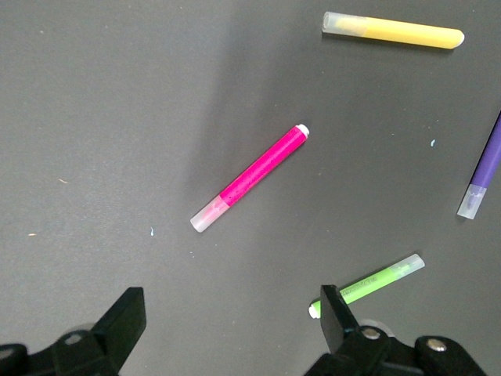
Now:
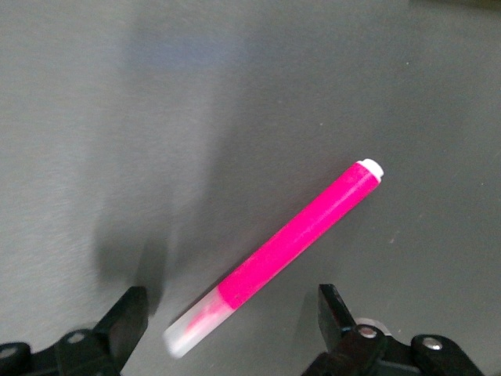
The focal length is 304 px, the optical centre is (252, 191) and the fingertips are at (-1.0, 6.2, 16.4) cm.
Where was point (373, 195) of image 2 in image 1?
[305, 147]
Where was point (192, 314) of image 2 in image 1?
[205, 210]
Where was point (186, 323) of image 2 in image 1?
[202, 214]
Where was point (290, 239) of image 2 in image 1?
[256, 170]
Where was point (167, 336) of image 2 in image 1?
[192, 221]
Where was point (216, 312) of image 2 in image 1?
[219, 207]
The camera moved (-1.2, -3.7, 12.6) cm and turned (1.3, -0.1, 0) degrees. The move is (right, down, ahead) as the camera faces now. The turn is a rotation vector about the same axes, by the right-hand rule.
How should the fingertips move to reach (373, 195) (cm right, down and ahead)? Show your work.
Same point in image 1: (305, 147)
Lens distortion: small
With the camera's turn undone = (305, 147) rotated by (-1.3, 0.1, 0) degrees = (305, 154)
Disparity in x = 305 − 373 = -68 px
Pixels from centre = 305 − 252 = 53 px
Depth = (focal length × move right − pixels from centre × move ahead) ÷ disparity = (304 × (-1.2) − 53 × 12.6) ÷ (-68) = (-364.8 − 667.8) ÷ (-68) = -1032.6 ÷ (-68) = 15.2 cm
Right of the camera = (x − centre x) × depth ÷ focal length = (373 − 252) × 15.2 ÷ 304 = 6.0 cm
Down from the camera = (y − centre y) × depth ÷ focal length = (195 − 191) × 15.2 ÷ 304 = 0.2 cm
From the fingertips = (right, down, depth) − fingertips = (6.0, 0.2, 15.2) − (-1.0, 6.2, 16.4) = (7.0, -6.0, -1.2) cm
If I closed now, would that point be between the fingertips? no
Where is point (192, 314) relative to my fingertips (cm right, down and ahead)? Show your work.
Same point in image 1: (205, 210)
Lens distortion: small
With the camera's turn undone = (205, 210) rotated by (-1.3, 0.1, 0) degrees = (205, 217)
Disparity in y = 217 − 314 = -97 px
Pixels from centre = 217 − 191 = 26 px
Depth = (focal length × move down − pixels from centre × move ahead) ÷ disparity = (304 × (-3.7) − 26 × 12.6) ÷ (-97) = (-1124.8 − 327.6) ÷ (-97) = -1452.4 ÷ (-97) = 15.0 cm
Right of the camera = (x − centre x) × depth ÷ focal length = (192 − 252) × 15.0 ÷ 304 = -3.0 cm
Down from the camera = (y − centre y) × depth ÷ focal length = (314 − 191) × 15.0 ÷ 304 = 6.1 cm
From the fingertips = (right, down, depth) − fingertips = (-3.0, 6.1, 15.0) − (-1.0, 6.2, 16.4) = (-2.0, -0.1, -1.4) cm
If I closed now, would that point be between the fingertips? yes
